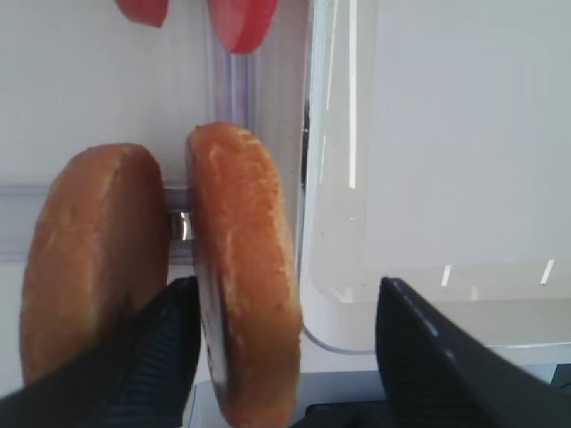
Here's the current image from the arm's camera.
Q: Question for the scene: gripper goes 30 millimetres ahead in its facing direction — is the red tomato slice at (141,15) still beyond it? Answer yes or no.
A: no
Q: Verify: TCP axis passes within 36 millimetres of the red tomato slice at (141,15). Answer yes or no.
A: no
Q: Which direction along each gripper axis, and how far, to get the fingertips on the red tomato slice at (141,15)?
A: left by 38 millimetres, then up by 72 millimetres, then forward by 20 millimetres
